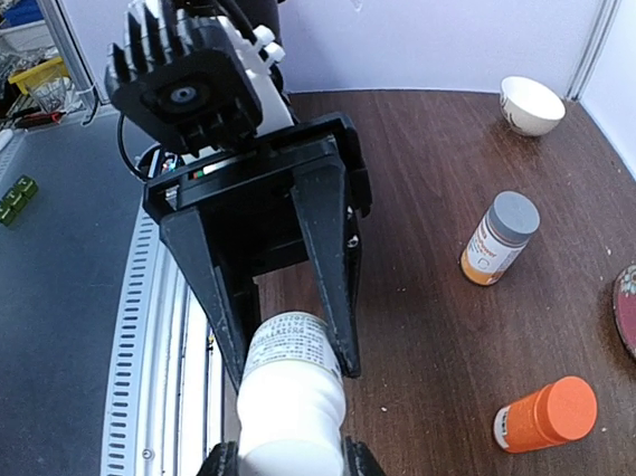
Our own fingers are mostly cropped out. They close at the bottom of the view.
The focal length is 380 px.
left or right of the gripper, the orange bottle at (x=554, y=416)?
Right.
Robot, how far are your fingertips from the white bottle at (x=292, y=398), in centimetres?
1.8 centimetres.
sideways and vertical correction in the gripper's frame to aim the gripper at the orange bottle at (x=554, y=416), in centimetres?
Right by 20.2 centimetres and down by 11.0 centimetres.
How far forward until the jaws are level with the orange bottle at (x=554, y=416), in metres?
0.089 metres.
